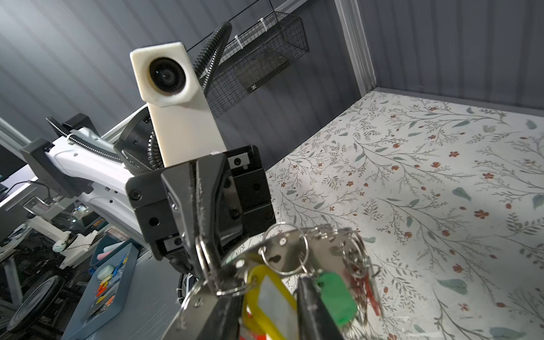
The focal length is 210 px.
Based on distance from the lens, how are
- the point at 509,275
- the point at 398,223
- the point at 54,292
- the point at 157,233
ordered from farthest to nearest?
the point at 54,292, the point at 398,223, the point at 509,275, the point at 157,233

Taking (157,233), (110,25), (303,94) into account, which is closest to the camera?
(157,233)

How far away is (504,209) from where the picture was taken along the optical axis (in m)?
0.336

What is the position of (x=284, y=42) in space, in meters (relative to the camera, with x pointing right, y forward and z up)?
(0.038, 0.657, 0.376)

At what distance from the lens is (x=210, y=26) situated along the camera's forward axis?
0.601 metres

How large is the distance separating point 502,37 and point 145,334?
101.2 centimetres

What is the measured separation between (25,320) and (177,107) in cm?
203.0

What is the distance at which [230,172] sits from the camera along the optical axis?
15.4 centimetres

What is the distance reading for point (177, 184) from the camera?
130 mm

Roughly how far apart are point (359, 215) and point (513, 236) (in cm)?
22.0

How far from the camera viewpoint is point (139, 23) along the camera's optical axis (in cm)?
55.2

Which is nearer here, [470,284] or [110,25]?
[470,284]

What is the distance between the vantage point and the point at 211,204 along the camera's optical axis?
11.1 centimetres

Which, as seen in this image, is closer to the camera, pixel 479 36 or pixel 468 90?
pixel 479 36

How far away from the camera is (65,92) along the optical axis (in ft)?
1.842

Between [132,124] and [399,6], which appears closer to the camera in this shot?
[132,124]

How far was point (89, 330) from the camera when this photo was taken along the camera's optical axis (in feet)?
2.036

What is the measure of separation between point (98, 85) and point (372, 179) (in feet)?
2.521

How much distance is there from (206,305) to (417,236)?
1.334 feet

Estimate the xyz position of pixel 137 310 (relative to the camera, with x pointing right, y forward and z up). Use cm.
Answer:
(-38.7, 60.0, -37.9)

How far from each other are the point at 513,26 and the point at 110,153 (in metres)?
0.746

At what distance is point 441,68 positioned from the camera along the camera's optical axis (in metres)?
0.565

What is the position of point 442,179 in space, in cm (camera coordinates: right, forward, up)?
(33.7, 41.8, -1.7)
